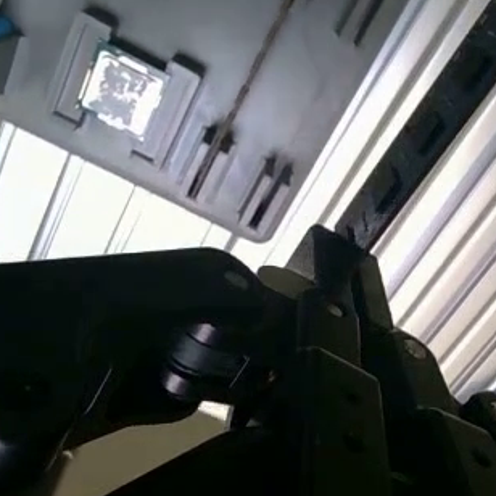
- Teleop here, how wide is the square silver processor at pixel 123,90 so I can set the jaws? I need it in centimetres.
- 3.5 cm
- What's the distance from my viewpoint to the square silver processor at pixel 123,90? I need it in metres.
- 0.314 m
